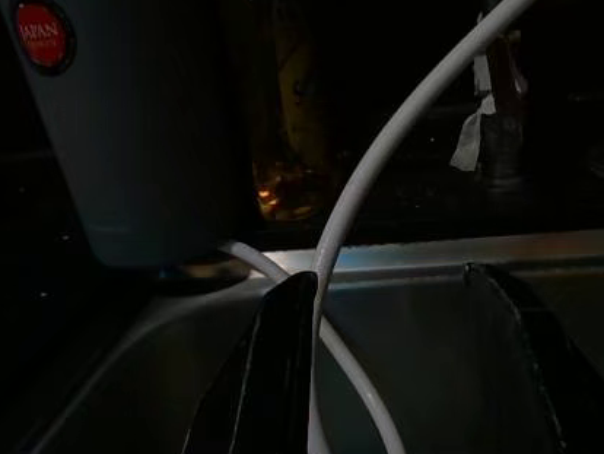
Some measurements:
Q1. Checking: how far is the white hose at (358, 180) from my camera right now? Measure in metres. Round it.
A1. The white hose at (358, 180) sits 0.29 metres from the camera.

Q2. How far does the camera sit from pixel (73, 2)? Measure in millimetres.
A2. Looking through the camera, pixel (73, 2) is about 342 millimetres away.

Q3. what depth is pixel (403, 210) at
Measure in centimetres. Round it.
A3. In camera coordinates, pixel (403, 210) has a depth of 43 centimetres.

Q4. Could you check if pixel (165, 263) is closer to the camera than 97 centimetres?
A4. yes

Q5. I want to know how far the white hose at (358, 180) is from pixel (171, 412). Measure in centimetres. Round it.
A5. The distance of the white hose at (358, 180) from pixel (171, 412) is about 21 centimetres.

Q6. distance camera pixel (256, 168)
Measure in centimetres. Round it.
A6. Seen from the camera, pixel (256, 168) lies at a depth of 43 centimetres.

